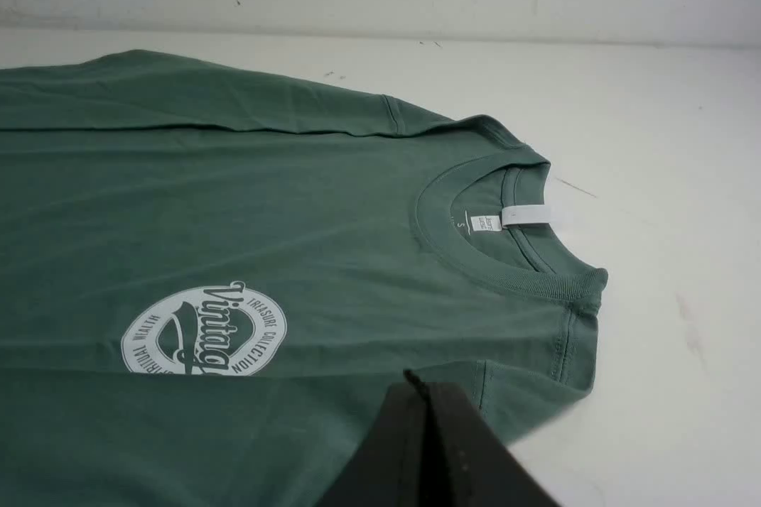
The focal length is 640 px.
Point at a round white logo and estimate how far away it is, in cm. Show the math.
Position in the image: (203, 329)
Edge pixels: (127, 328), (287, 328)
Span in pixels = 287 - 127 = 160 px
Actual span ≈ 7.9 cm
Depth = focal length · actual span / span in pixels = 640 · 7.9 / 160 = 31.6 cm
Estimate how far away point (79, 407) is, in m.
0.289
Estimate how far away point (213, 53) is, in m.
0.698
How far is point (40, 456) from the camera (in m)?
0.268
